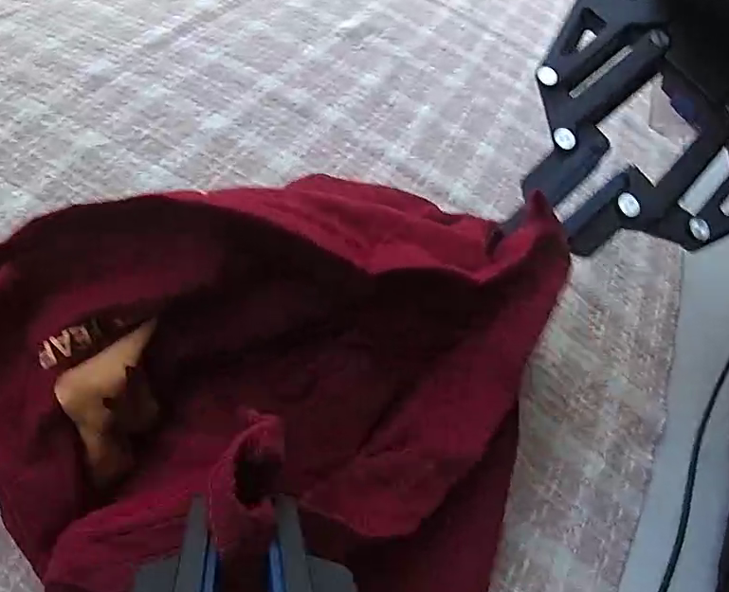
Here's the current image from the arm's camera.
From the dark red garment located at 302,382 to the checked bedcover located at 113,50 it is 0.181 meters.
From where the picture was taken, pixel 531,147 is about 0.279 meters away.
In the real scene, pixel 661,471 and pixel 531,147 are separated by 0.162 meters, point to point.
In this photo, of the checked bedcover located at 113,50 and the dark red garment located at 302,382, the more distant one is the checked bedcover.
